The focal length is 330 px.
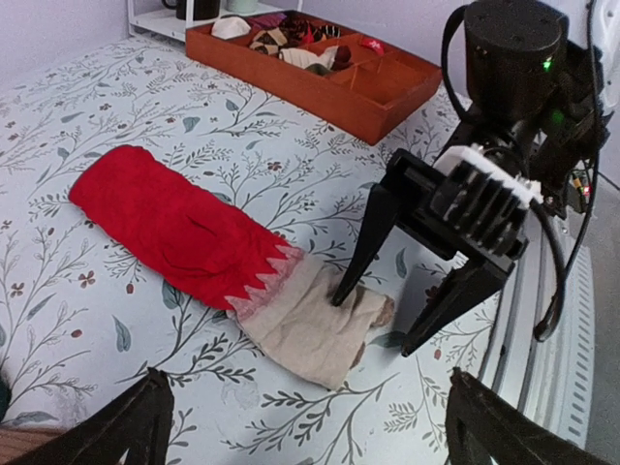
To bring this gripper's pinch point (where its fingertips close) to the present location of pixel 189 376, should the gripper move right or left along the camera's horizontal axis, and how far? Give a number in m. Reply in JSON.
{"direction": "left", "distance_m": 0.070}

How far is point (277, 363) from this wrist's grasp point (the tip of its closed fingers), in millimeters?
102

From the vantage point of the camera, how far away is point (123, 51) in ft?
1.491

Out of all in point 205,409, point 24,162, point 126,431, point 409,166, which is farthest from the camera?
point 24,162

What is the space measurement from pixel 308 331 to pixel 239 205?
0.405 ft

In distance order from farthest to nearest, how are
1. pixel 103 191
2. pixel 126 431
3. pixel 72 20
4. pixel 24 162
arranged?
pixel 72 20, pixel 24 162, pixel 103 191, pixel 126 431

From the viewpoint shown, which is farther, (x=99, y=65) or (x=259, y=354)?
(x=99, y=65)

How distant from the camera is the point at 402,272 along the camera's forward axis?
252 mm

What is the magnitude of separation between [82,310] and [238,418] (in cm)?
12.5

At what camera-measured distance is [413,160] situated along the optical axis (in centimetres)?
18.5

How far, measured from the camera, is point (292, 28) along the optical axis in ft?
1.421

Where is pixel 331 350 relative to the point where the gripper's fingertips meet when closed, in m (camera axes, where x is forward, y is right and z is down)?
(0.093, 0.014, 0.021)

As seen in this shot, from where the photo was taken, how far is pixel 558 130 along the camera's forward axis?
0.194 m

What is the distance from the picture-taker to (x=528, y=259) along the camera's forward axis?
0.288 metres

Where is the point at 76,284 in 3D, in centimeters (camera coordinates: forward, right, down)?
(19.3, -16.3, 4.0)

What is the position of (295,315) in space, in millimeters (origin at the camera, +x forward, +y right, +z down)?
(197, -7, 53)

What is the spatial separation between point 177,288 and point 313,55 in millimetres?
328

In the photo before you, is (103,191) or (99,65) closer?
(103,191)

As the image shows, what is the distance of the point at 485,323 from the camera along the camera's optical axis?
23.2 cm

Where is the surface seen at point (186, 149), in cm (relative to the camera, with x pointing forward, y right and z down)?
(30.4, -11.8, -7.7)

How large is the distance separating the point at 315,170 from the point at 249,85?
7.35 inches

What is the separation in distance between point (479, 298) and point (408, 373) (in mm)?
69

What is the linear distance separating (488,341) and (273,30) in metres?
0.464

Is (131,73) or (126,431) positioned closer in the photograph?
(126,431)

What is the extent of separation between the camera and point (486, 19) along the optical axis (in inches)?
5.52

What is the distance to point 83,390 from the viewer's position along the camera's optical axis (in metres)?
0.150

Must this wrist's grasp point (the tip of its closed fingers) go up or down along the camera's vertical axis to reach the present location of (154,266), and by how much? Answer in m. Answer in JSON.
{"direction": "up", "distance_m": 0.026}
